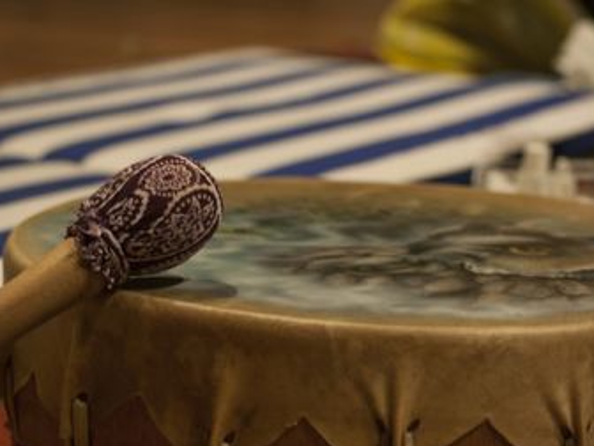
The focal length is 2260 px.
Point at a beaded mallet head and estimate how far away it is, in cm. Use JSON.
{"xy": [147, 218], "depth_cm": 121.2}
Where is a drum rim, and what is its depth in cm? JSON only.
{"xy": [402, 321], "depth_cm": 117.9}
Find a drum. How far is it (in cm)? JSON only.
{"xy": [393, 367], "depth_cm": 117.0}
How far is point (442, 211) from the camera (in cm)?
143.6
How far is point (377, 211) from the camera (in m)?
1.43
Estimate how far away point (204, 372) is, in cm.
119.6
